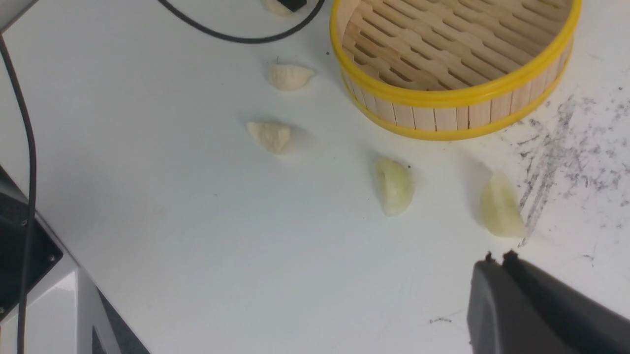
- How far is it from the surface at <414, 156> over to the surface at <204, 283>? Roughly is fine.
- roughly 234 millimeters
- Which object has the greater depth, the surface at <533, 321> or the surface at <414, 156>?
- the surface at <414, 156>
- Camera distance of the surface at <609, 256>? Roughly is fine.
- roughly 336 millimeters
- Give an estimate of the distance between the surface at <609, 256> and the surface at <220, 114>. Roughly is fine.
- roughly 405 millimeters
- Given 840 millimeters, is the surface at <606, 182> nearer the camera than that? Reply YES or NO.
- YES
- Looking at this photo, what's the depth of the surface at <64, 129>? Roughly is fine.
- roughly 590 millimeters
- Distance of the surface at <606, 182> relative to the surface at <64, 129>? Roughly is fine.
- roughly 617 millimeters
- Is the surface at <204, 283> farther from the camera than the surface at <220, 114>, or is it the other way around?
- the surface at <220, 114>
